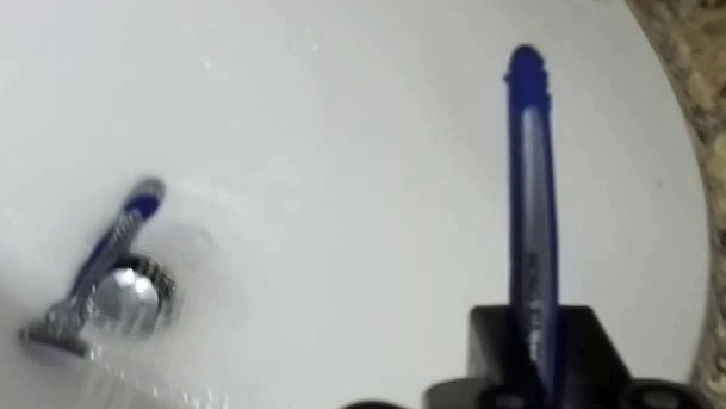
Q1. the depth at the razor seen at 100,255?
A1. 371 mm.

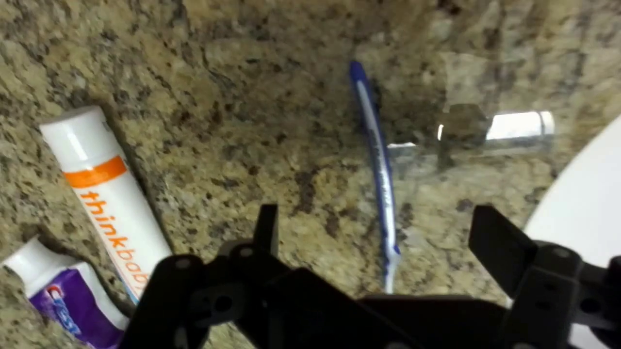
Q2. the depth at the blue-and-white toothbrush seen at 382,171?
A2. 197 mm.

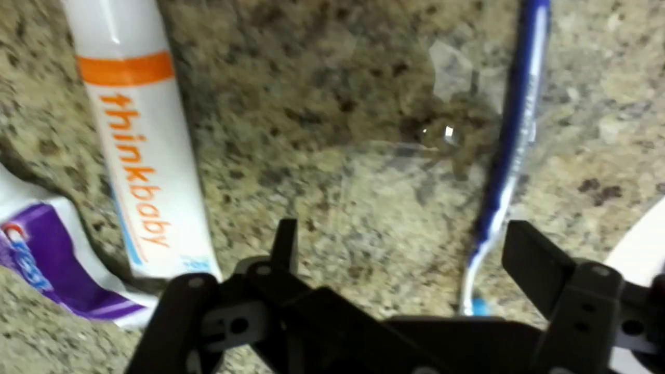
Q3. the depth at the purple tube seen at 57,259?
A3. 212 mm.

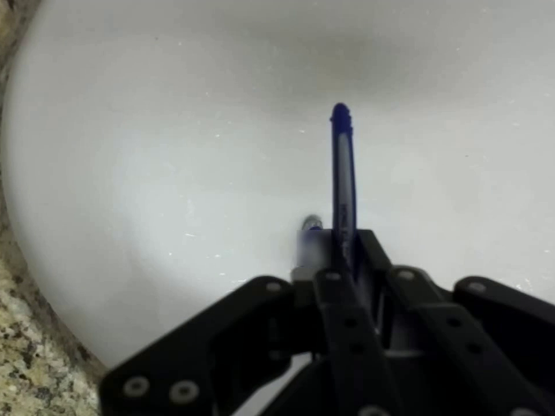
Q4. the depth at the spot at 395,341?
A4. 126 mm.

